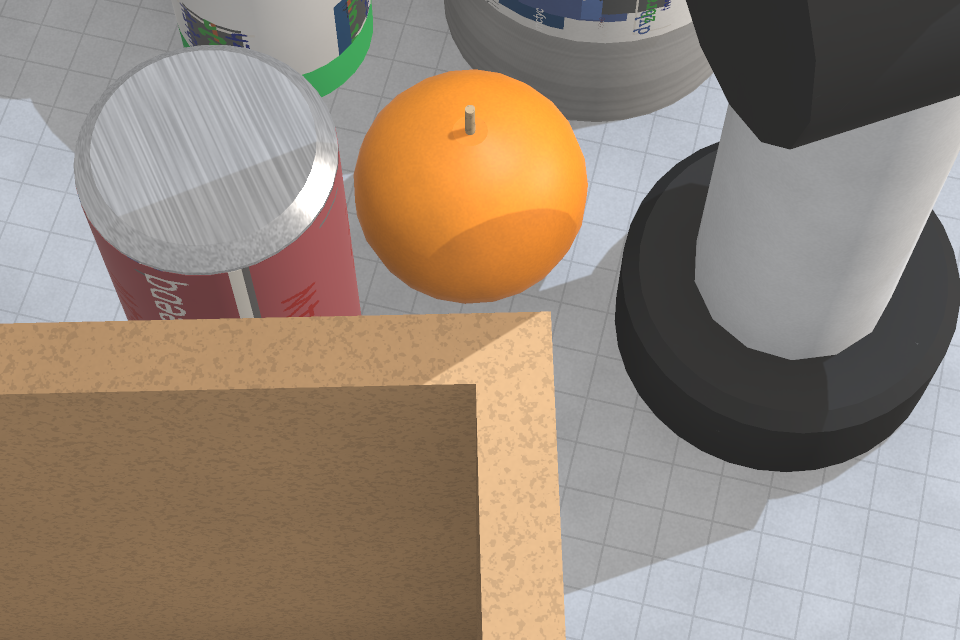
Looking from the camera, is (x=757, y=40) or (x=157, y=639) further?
(x=157, y=639)

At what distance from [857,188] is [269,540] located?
14.0cm

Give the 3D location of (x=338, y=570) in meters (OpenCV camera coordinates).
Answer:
(-0.030, 0.054, 0.390)

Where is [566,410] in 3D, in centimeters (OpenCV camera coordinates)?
(2.3, 2.4, 48.3)

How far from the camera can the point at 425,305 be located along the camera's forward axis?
49.6 cm

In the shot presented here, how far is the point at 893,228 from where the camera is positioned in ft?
1.289

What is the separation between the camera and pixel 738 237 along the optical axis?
41.5cm

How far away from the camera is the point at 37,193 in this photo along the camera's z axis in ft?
1.675

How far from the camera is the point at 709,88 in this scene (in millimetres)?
526

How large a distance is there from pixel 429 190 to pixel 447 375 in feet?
0.510

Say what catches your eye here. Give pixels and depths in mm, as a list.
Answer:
- can [217, 190]: 358 mm

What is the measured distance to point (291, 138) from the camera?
14.28 inches

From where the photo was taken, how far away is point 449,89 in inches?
18.20

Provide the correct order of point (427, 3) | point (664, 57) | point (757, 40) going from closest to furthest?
point (757, 40)
point (664, 57)
point (427, 3)

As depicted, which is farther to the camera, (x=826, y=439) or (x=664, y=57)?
(x=664, y=57)

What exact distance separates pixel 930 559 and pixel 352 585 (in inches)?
6.19

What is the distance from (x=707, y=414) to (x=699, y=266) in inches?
1.45

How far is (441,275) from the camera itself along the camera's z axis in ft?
1.514
